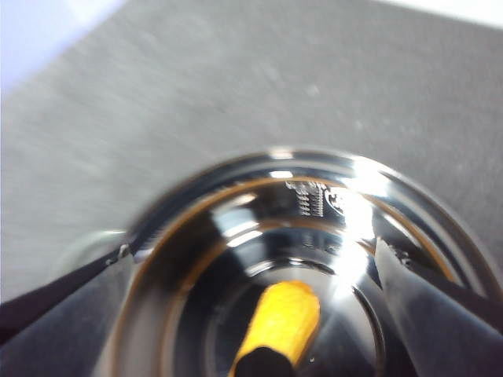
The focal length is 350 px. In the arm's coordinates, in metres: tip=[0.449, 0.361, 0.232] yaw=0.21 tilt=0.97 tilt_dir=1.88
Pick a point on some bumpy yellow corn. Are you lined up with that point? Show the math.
Bumpy yellow corn: at (284, 323)
Going straight down, the gripper lands at: (280, 328)
Offset right in the picture ≈ 0.003 m
Offset up in the picture ≈ 0.003 m
Picture right, in the arm's axes = (cos(yaw), sin(yaw)) = (cos(0.21), sin(0.21)) = (0.978, 0.208)
Picture up, in the arm's axes = (-sin(yaw), cos(yaw)) = (-0.208, 0.978)
Move = offset right × picture right + offset up × picture up = 0.003 × (0.978, 0.208) + 0.003 × (-0.208, 0.978) = (0.002, 0.004) m
Goal = tip + move = (0.449, 0.361) + (0.002, 0.004) = (0.451, 0.365) m
Distance to move = √(0.002² + 0.004²) = 0.004 m
Lined up (within 0.02 m)? 0.004 < 0.02, so yes
